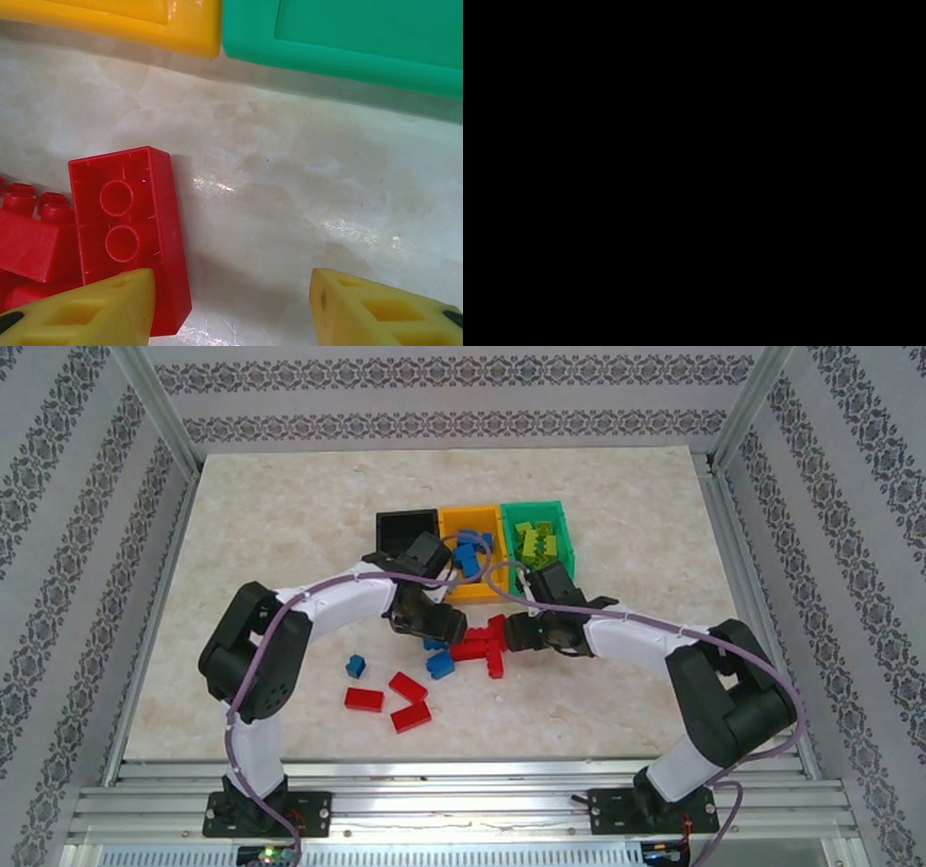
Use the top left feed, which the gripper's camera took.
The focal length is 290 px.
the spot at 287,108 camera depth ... 0.115m.
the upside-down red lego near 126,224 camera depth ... 0.099m.
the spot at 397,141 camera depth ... 0.108m.
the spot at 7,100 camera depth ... 0.133m.
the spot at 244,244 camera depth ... 0.114m.
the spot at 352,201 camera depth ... 0.109m.
